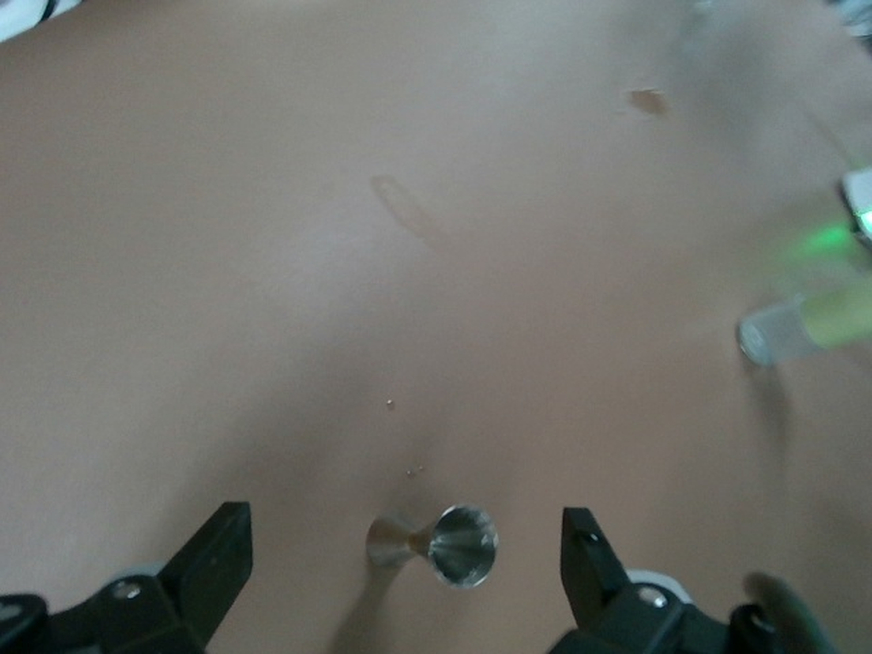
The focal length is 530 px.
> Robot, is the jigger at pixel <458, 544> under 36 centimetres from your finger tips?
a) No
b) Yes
b) Yes
